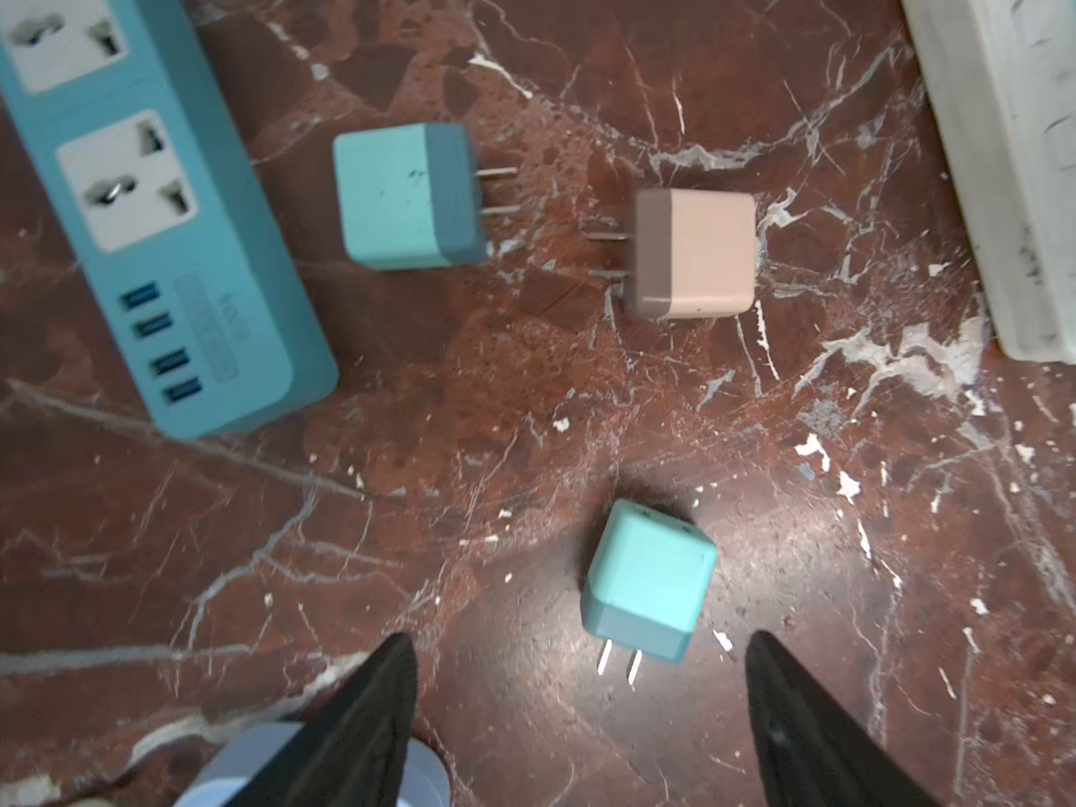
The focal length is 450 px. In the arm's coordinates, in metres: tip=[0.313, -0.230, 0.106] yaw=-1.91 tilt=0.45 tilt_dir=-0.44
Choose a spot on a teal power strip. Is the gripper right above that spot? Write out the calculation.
Teal power strip: at (101, 71)
Going straight down, the gripper lands at: (565, 525)
Offset right in the image: about -0.149 m
Offset up in the image: about 0.149 m
Image right, in the arm's axes = (cos(yaw), sin(yaw)) = (cos(-1.91), sin(-1.91)) = (-0.333, -0.943)
Image up, in the arm's axes = (-sin(yaw), cos(yaw)) = (0.943, -0.333)
Move = offset right * image right + offset up * image up = -0.149 * (-0.333, -0.943) + 0.149 * (0.943, -0.333) = (0.190, 0.091) m
Target = tip + move = (0.313, -0.230) + (0.190, 0.091) = (0.503, -0.139) m
Distance to move = sqrt(0.190^2 + 0.091^2) = 0.211 m
Lined up (within 0.02 m)? 0.211 >= 0.02, so no
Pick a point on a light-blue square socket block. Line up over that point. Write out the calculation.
Light-blue square socket block: at (653, 561)
Going straight down, the gripper lands at: (565, 525)
Offset right in the image: about 0.031 m
Offset up in the image: about -0.006 m
Image right, in the arm's axes = (cos(yaw), sin(yaw)) = (cos(-1.91), sin(-1.91)) = (-0.333, -0.943)
Image up, in the arm's axes = (-sin(yaw), cos(yaw)) = (0.943, -0.333)
Move = offset right * image right + offset up * image up = 0.031 * (-0.333, -0.943) + (-0.006) * (0.943, -0.333) = (-0.016, -0.027) m
Target = tip + move = (0.313, -0.230) + (-0.016, -0.027) = (0.297, -0.257) m
Distance to move = sqrt((-0.016)^2 + (-0.027)^2) = 0.031 m
Lined up to begin with (within 0.02 m)? 0.031 >= 0.02, so no
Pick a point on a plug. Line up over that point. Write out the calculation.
Plug: at (688, 237)
Going straight down, the gripper lands at: (565, 525)
Offset right in the image: about 0.043 m
Offset up in the image: about 0.104 m
Image right, in the arm's axes = (cos(yaw), sin(yaw)) = (cos(-1.91), sin(-1.91)) = (-0.333, -0.943)
Image up, in the arm's axes = (-sin(yaw), cos(yaw)) = (0.943, -0.333)
Move = offset right * image right + offset up * image up = 0.043 * (-0.333, -0.943) + 0.104 * (0.943, -0.333) = (0.084, -0.075) m
Target = tip + move = (0.313, -0.230) + (0.084, -0.075) = (0.397, -0.305) m
Distance to move = sqrt(0.084^2 + (-0.075)^2) = 0.113 m
Lined up to begin with (within 0.02 m)? 0.113 >= 0.02, so no
